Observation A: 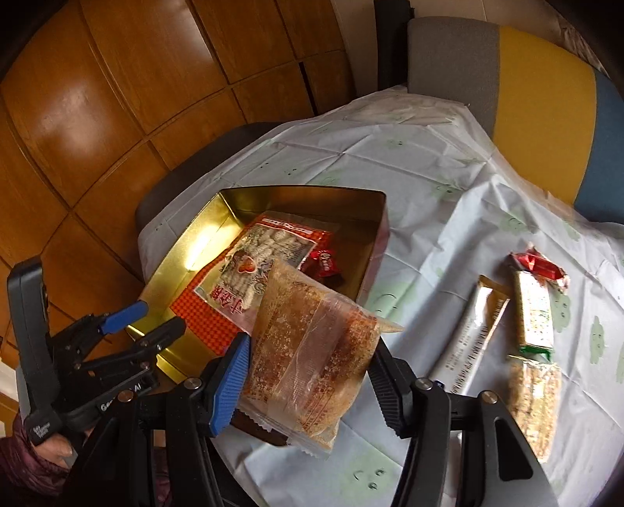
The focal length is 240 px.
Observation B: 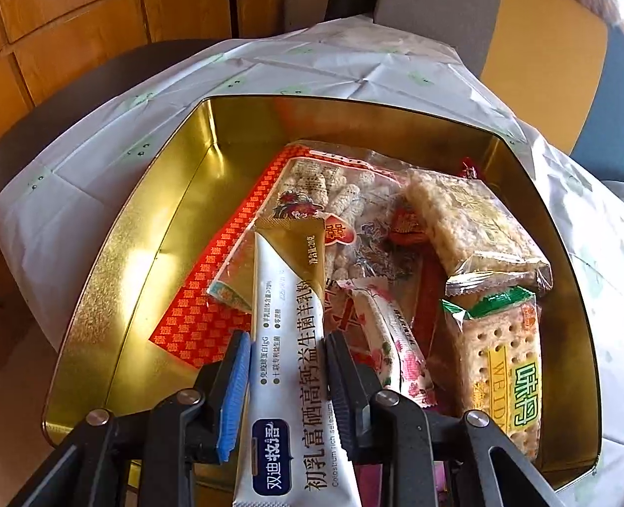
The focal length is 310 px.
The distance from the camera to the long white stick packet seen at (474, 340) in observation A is 174 mm.
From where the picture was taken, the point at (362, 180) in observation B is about 221 mm away.
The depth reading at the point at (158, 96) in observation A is 550 mm.
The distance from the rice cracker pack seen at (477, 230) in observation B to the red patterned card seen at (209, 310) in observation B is 156 mm.
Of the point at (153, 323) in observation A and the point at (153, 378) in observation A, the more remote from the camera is the point at (153, 323) in observation A.
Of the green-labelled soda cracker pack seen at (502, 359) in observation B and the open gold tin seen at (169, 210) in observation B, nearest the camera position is the green-labelled soda cracker pack.
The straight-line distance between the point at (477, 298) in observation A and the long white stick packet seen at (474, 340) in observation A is 46 mm.
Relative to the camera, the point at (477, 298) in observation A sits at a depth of 195 mm.
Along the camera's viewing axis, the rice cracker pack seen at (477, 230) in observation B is 154 mm out.
